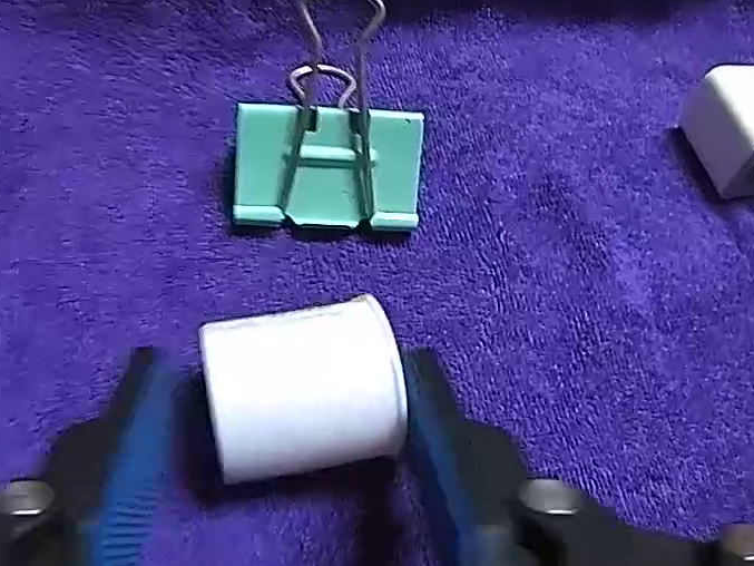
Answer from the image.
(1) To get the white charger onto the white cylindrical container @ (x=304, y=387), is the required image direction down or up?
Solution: down
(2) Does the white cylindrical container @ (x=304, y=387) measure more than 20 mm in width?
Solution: yes
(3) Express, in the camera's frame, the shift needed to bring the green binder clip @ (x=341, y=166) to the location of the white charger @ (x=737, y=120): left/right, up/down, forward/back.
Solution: 110 mm to the right, 14 mm up, 5 mm forward
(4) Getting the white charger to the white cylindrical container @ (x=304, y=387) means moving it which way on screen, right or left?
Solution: left
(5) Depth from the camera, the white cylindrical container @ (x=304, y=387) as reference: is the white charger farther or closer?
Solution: farther
